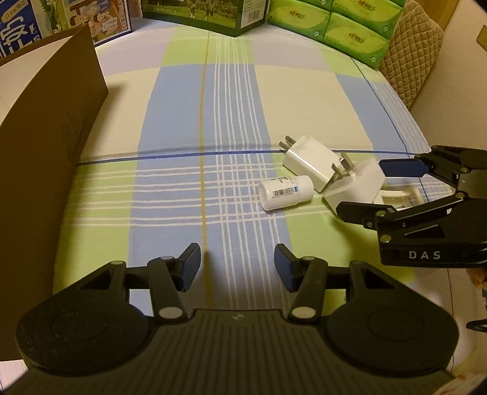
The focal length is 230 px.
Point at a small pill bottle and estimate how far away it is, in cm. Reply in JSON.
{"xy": [285, 194], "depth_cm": 19.3}
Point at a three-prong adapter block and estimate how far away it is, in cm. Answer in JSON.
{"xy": [365, 179], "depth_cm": 17.9}
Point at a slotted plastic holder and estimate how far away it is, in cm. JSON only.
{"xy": [401, 196], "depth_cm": 20.1}
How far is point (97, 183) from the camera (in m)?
0.207
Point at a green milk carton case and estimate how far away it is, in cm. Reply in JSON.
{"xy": [206, 15], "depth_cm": 33.4}
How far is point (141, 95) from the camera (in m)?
0.267
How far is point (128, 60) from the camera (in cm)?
30.7
